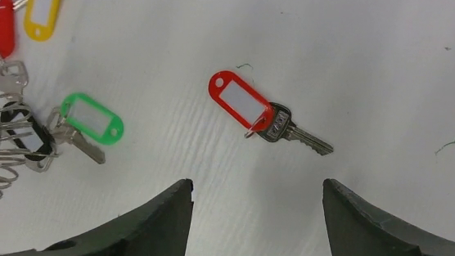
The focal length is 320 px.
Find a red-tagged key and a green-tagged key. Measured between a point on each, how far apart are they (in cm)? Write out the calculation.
Red-tagged key: at (230, 91), depth ≈ 20.8 cm
Green-tagged key: at (80, 110), depth ≈ 22.1 cm
Difference across the image ≈ 10.6 cm
Depth difference = 22.1 − 20.8 = 1.3 cm
Total distance = √(difference across the image² + depth difference²) = √(10.6² + 1.3²) = 10.7 cm
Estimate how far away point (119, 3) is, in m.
0.22
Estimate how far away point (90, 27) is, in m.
0.22
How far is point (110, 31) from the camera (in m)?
0.22
